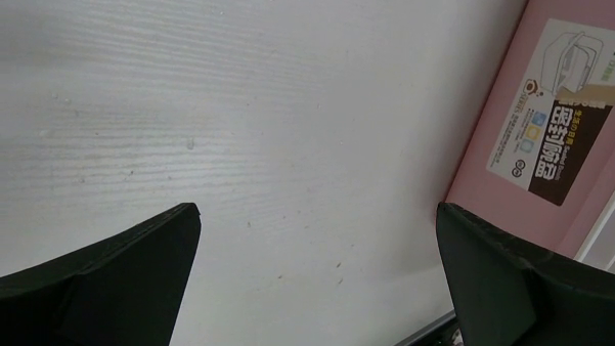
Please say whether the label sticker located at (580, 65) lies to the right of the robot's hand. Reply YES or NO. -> YES.
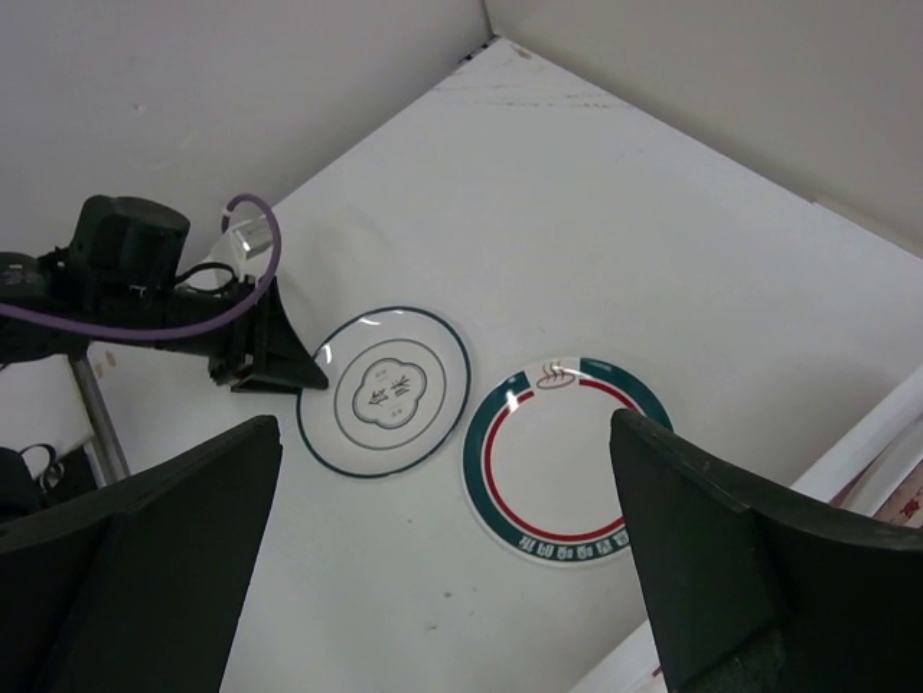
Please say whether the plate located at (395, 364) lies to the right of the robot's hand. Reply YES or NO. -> NO.
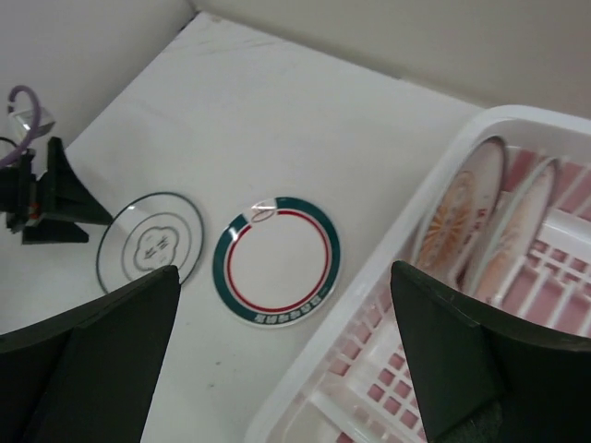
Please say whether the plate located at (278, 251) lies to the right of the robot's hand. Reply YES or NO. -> NO.
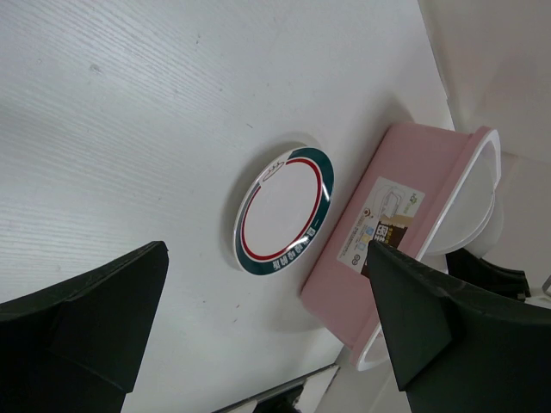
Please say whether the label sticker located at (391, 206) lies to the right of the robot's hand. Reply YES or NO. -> YES.
